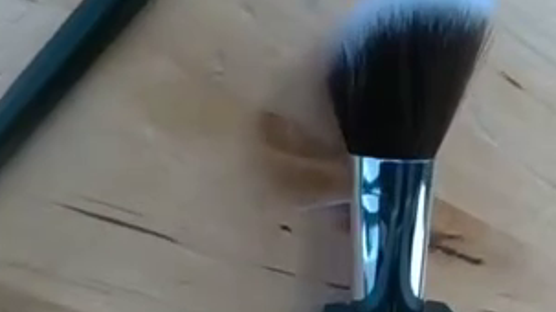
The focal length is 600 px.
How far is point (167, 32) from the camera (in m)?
0.087
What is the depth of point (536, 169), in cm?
10.9
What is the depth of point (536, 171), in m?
0.109
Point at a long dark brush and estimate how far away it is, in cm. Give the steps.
Pixel: (417, 30)
Endpoints: (339, 35), (464, 89)
Apparent size = √((464 − 339)² + (89 − 35)²) = 136 px
Real size ≈ 2.2 cm
Depth = focal length × real size ÷ apparent size = 600 × 2.2 ÷ 136 = 9.7 cm
